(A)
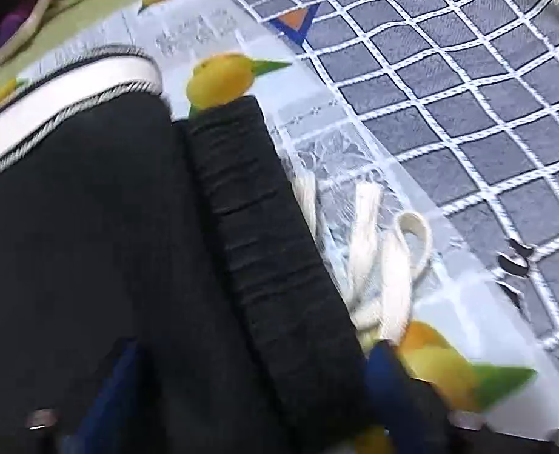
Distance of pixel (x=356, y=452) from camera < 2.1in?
No

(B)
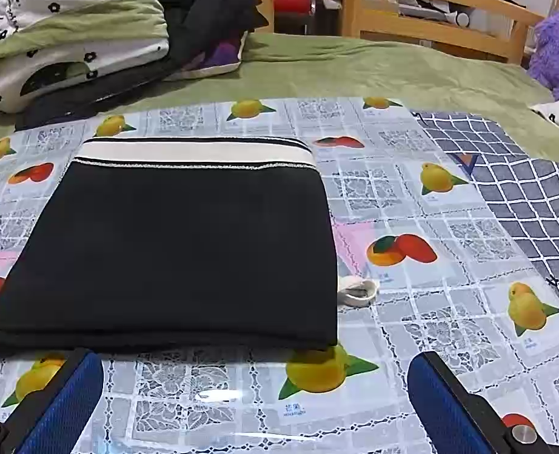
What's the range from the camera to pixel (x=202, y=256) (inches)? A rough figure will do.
13in

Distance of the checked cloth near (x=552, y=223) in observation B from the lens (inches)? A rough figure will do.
18in

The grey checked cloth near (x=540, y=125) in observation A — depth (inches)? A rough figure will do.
7in

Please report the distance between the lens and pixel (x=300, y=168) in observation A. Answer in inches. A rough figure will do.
8in

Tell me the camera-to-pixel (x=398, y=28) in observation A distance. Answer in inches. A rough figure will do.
10in

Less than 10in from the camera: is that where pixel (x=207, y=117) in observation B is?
No

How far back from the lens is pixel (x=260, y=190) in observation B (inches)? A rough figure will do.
15in

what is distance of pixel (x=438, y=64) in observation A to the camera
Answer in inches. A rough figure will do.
9in

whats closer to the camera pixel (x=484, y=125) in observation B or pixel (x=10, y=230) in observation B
Pixel (x=10, y=230) in observation B

